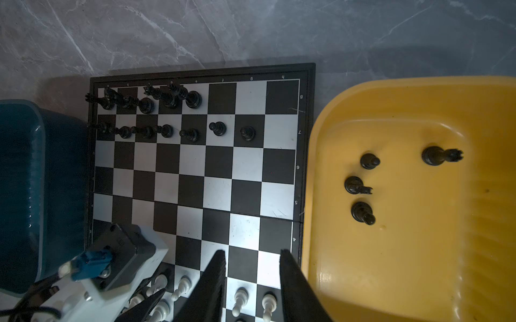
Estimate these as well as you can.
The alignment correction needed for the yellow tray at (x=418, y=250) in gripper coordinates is 6.6 inches right and 2.9 inches down.
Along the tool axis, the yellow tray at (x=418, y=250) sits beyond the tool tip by 2.3 inches.
